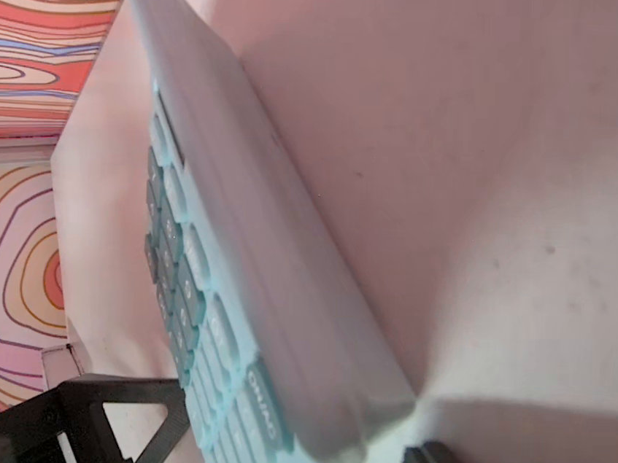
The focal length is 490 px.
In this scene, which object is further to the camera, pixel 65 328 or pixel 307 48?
pixel 65 328

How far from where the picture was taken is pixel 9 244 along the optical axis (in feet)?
2.164

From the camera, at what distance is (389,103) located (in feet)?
0.349

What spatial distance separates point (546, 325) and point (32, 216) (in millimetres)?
748

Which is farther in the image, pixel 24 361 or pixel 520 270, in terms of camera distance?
pixel 24 361

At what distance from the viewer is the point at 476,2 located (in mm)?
87

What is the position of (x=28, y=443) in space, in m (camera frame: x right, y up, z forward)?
(-0.142, -0.100, 0.234)

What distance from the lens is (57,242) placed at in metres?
0.696

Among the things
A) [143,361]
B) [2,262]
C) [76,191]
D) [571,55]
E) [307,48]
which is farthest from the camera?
[2,262]

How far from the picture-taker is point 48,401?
25.0 cm

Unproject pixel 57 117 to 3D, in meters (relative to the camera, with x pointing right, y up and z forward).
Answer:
(-0.335, 0.142, 0.593)

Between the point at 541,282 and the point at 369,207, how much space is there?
3.9 cm

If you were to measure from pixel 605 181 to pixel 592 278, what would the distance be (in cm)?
1.3

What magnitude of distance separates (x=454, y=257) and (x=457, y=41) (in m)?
0.036

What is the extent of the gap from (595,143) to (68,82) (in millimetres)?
521

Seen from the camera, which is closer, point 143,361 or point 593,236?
point 593,236

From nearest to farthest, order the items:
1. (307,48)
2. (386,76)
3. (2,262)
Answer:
1. (386,76)
2. (307,48)
3. (2,262)

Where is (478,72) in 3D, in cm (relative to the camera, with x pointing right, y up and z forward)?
(2.8, 2.6, 8.9)

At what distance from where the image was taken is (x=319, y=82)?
12.5cm

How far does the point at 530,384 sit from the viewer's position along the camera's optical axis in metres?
0.089

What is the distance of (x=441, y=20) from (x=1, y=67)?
1.515ft

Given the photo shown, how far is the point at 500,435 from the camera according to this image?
3.74 inches

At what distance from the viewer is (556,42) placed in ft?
0.255
